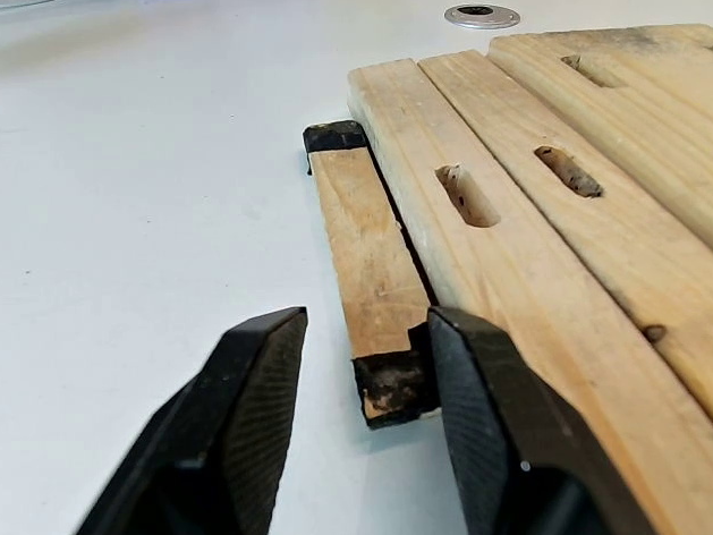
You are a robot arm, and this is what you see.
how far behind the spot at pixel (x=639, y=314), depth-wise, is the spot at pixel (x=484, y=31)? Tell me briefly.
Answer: Estimated 18.9 cm.
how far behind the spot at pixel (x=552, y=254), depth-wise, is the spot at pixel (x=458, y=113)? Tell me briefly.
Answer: Estimated 5.3 cm.
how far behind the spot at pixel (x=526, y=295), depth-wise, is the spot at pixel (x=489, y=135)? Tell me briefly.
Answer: Estimated 4.6 cm.
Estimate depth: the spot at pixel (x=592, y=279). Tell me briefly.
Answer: 8.9 cm or so.
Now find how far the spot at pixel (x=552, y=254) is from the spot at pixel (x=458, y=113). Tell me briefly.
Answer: Around 8.1 cm.
